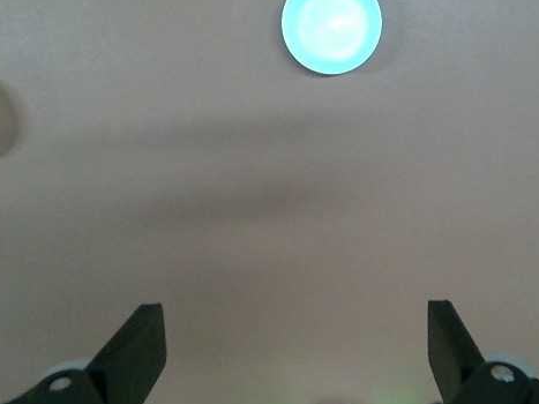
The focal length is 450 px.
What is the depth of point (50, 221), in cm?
63.7
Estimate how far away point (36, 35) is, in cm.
58.9
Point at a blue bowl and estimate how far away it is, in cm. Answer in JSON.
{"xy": [331, 16], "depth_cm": 56.8}
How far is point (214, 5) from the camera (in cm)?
57.3
